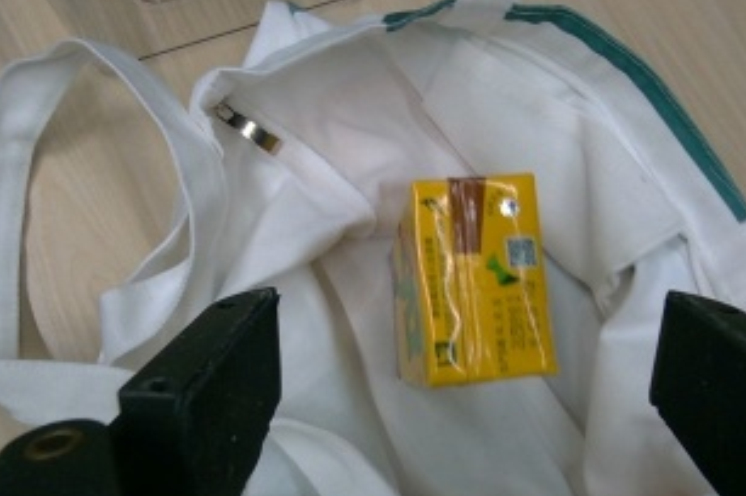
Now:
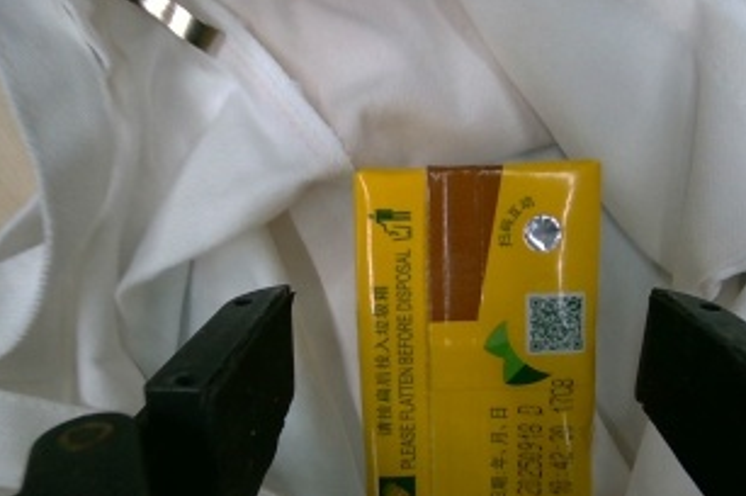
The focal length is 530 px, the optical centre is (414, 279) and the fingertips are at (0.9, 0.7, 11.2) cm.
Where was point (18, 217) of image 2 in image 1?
[159, 248]
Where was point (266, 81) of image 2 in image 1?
[313, 168]
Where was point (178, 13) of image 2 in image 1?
[253, 128]
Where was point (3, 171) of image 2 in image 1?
[111, 239]
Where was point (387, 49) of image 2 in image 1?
[391, 148]
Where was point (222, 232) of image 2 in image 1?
[291, 260]
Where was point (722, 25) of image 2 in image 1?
[595, 128]
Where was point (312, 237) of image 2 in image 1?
[337, 277]
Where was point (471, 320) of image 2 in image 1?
[477, 252]
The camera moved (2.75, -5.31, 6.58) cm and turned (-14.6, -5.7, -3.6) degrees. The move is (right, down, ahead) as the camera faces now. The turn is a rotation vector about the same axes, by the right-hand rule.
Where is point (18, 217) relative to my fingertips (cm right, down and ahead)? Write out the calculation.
Same point in image 1: (159, 248)
Lens distortion: small
Corrected for the turn = (159, 248) rotated by (14.6, 5.7, 3.6) degrees = (217, 97)
Shift in x = 217 − 18 = 199 px
Pixels from centre = 217 − 414 = -197 px
Depth = (focal length × move right − pixels from centre × move ahead) ÷ shift = (530 × 2.75 − (-197) × 6.58) ÷ 199 = (1457.5 − (-1296.26)) ÷ 199 = 2753.76 ÷ 199 = 13.8 cm
Right of the camera = (x − centre x) × depth ÷ focal length = (18 − 414) × 13.8 ÷ 530 = -10.3 cm
Down from the camera = (y − centre y) × depth ÷ focal length = (217 − 279) × 13.8 ÷ 530 = -1.6 cm
From the fingertips = (right, down, depth) − fingertips = (-10.3, -1.6, 13.8) − (0.9, 0.7, 11.2) = (-11.2, -2.3, 2.6) cm
Between the fingers? no
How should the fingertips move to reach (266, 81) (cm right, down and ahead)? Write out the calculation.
Same point in image 1: (313, 168)
Lens distortion: small
Corrected for the turn = (313, 168) rotated by (14.6, 5.7, 3.6) degrees = (372, 13)
Shift in x = 372 − 266 = 106 px
Pixels from centre = 372 − 414 = -42 px
Depth = (focal length × move right − pixels from centre × move ahead) ÷ shift = (530 × 2.75 − (-42) × 6.58) ÷ 106 = (1457.5 − (-276.36)) ÷ 106 = 1733.86 ÷ 106 = 16.4 cm
Right of the camera = (x − centre x) × depth ÷ focal length = (266 − 414) × 16.4 ÷ 530 = -4.6 cm
Down from the camera = (y − centre y) × depth ÷ focal length = (81 − 279) × 16.4 ÷ 530 = -6.1 cm
From the fingertips = (right, down, depth) − fingertips = (-4.6, -6.1, 16.4) − (0.9, 0.7, 11.2) = (-5.5, -6.8, 5.2) cm
Between the fingers? no
